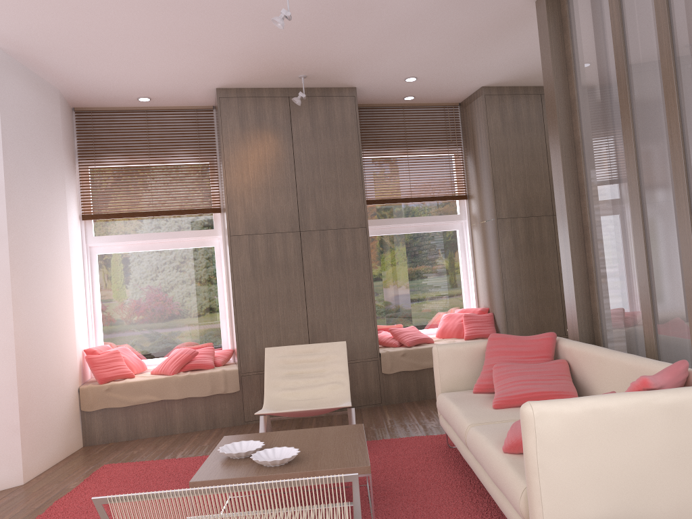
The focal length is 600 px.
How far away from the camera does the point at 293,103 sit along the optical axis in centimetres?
597

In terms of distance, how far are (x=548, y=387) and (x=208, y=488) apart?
252cm

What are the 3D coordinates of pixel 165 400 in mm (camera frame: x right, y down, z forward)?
(-1660, 1299, 5525)

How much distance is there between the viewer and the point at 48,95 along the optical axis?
207 inches

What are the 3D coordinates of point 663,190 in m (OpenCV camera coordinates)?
(1.66, -0.36, 3.12)

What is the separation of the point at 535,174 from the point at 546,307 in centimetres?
146

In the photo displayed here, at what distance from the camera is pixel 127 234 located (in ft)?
20.2

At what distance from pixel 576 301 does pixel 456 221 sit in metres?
2.90

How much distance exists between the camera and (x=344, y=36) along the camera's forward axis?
4859 millimetres

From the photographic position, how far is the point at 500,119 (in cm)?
649

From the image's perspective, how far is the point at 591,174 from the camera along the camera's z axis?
4.07m

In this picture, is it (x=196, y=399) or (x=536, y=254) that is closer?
(x=196, y=399)

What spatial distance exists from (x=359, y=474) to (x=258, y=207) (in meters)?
3.50

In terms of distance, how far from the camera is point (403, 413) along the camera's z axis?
556 centimetres

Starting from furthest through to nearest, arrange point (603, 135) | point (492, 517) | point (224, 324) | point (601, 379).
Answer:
point (224, 324), point (603, 135), point (601, 379), point (492, 517)

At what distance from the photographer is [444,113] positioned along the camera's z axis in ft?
23.0

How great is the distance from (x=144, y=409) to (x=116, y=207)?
2.09 m

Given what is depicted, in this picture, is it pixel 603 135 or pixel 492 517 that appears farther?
pixel 603 135

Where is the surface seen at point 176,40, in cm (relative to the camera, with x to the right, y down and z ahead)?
(-131, -170, 465)

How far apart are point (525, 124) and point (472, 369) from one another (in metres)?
3.40

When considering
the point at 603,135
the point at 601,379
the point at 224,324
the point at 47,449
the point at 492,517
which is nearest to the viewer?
the point at 492,517

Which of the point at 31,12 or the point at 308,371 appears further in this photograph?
the point at 308,371

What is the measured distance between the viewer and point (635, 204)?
3.40m
